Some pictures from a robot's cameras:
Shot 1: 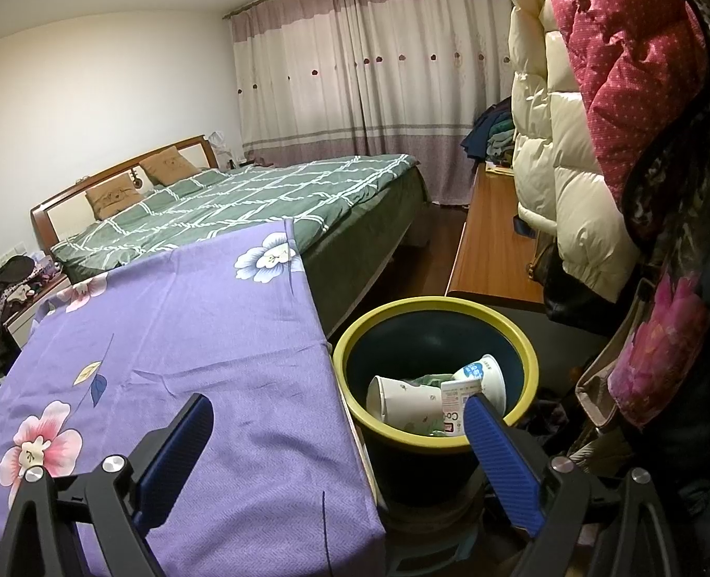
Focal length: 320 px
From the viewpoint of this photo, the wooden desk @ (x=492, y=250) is 0.83m away.
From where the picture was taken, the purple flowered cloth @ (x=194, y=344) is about 0.33m away.
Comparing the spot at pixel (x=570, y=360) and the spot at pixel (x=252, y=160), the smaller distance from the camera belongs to the spot at pixel (x=570, y=360).
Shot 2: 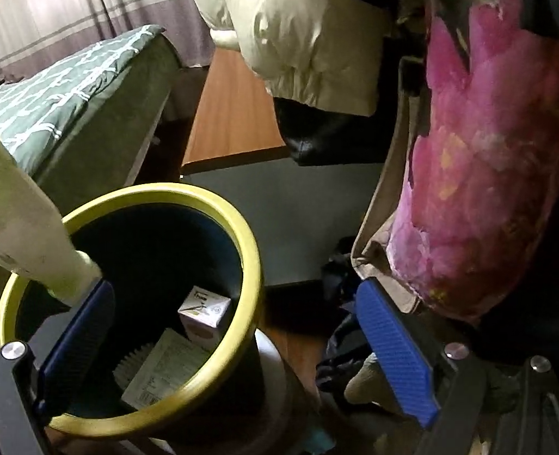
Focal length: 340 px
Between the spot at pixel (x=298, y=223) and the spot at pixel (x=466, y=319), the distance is 0.51m.
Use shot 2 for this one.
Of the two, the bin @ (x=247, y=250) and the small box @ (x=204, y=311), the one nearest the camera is the bin.
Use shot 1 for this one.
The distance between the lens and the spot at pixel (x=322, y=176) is 1.88m.
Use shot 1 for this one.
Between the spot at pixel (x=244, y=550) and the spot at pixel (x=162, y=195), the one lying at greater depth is the spot at pixel (x=162, y=195).
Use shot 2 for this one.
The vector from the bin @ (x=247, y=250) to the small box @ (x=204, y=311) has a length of 0.15m.
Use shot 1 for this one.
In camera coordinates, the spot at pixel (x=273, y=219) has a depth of 1.24m.
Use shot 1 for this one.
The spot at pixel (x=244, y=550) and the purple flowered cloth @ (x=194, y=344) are 0.25m apart.
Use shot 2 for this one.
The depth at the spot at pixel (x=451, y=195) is 0.12m.
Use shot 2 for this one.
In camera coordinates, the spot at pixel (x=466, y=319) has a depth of 0.16m.
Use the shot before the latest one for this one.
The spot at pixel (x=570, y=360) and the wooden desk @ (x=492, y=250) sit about 0.36m from each other.
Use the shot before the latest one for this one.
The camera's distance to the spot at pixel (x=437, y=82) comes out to 2.41m.
